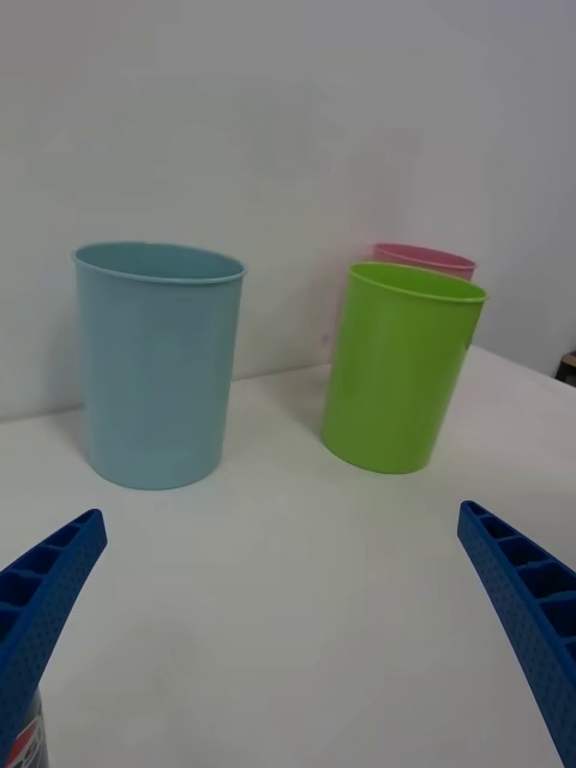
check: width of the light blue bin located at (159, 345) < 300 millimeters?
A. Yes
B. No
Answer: A
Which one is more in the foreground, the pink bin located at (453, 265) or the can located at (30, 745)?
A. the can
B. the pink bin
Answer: A
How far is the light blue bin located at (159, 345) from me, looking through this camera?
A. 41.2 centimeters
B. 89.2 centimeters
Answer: A
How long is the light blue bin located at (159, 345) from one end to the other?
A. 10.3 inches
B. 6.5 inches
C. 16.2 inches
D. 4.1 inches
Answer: A
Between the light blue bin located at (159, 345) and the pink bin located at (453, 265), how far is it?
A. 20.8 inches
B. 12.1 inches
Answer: A
